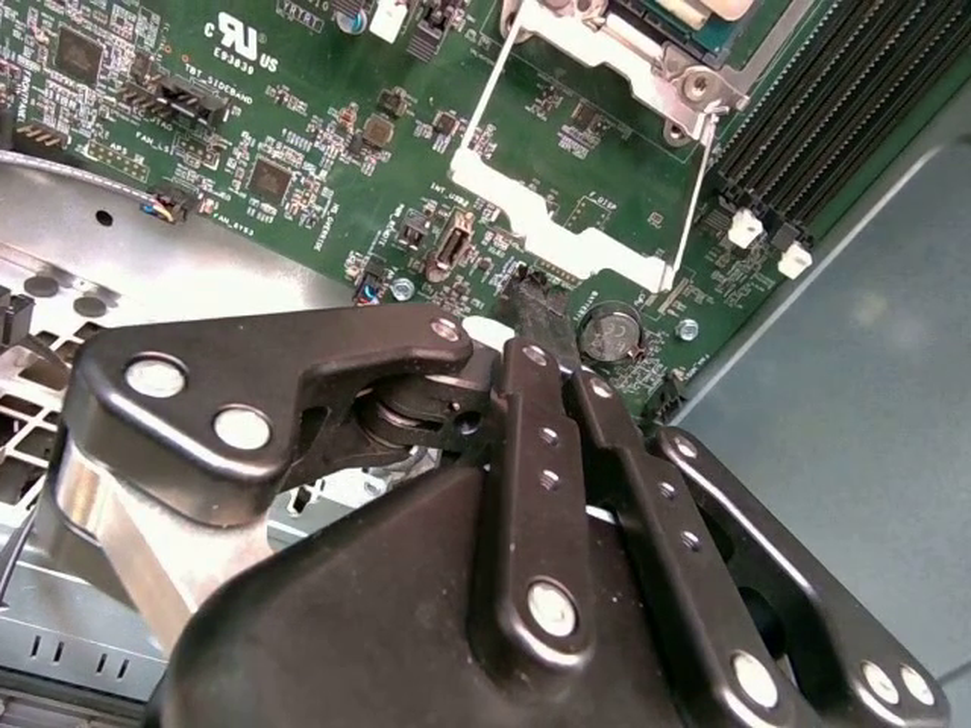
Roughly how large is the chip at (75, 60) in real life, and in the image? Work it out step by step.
Physical size ≈ 1.2 cm
Endpoints: (68, 76), (87, 38)
Size in pixels = sqrt((87 - 68)^2 + (76 - 38)^2) = 42 px
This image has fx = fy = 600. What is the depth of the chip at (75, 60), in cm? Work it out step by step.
Depth = focal length * physical size / size in pixels = 600 * 1.2 / 42 = 17.1 cm
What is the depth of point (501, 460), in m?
0.088
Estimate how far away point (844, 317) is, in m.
0.177
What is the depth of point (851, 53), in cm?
16.4
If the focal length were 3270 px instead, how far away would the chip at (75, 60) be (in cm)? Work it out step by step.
Depth = focal length * physical size / size in pixels = 3270 * 1.2 / 42 = 93.4 cm
